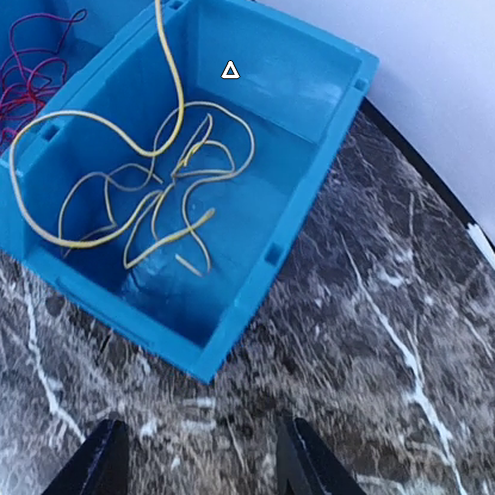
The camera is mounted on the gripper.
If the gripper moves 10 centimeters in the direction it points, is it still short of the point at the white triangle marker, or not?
Yes.
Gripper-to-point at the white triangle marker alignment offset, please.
Right by 2.4 centimeters / up by 6.9 centimeters.
